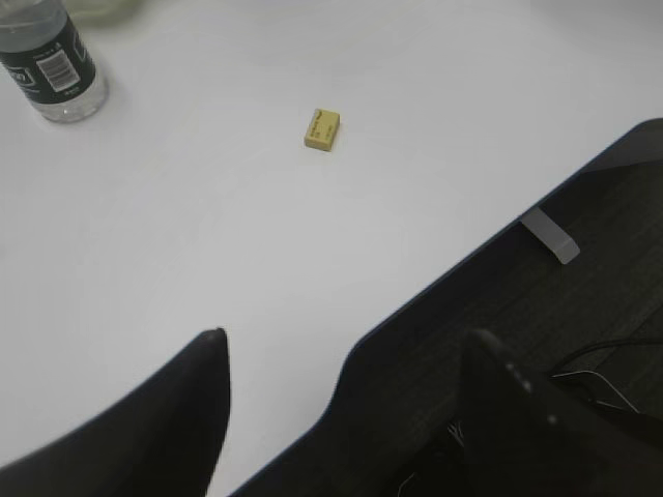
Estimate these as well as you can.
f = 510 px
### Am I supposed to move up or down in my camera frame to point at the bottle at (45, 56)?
Up

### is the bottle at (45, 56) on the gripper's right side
No

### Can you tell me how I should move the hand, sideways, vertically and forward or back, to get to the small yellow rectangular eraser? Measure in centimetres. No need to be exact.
1cm to the left, then 1cm up, then 31cm forward

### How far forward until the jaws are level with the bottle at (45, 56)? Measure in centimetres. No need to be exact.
26cm

